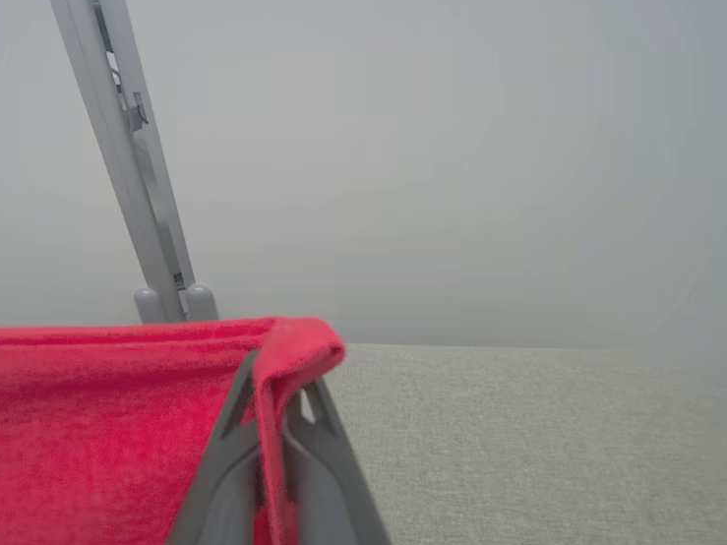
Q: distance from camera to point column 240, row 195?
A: Somewhere near 481 mm.
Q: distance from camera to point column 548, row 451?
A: Somewhere near 318 mm.
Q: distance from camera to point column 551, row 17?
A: Somewhere near 408 mm.
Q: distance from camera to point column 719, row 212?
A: Somewhere near 493 mm.
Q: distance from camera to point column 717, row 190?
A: Somewhere near 481 mm.
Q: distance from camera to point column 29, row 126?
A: Somewhere near 426 mm.
